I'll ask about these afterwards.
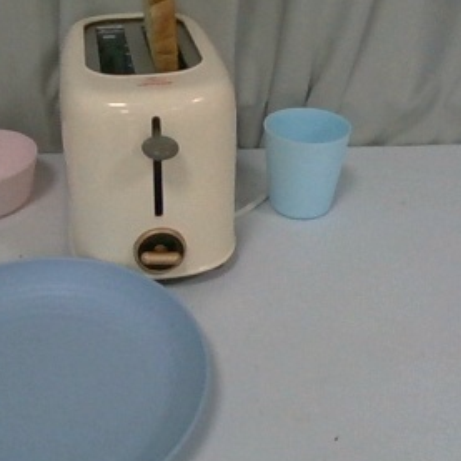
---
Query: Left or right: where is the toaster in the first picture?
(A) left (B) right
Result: A
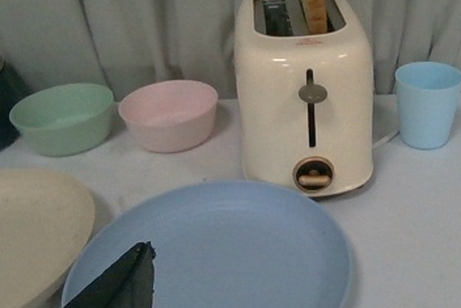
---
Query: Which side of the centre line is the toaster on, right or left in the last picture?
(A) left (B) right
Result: B
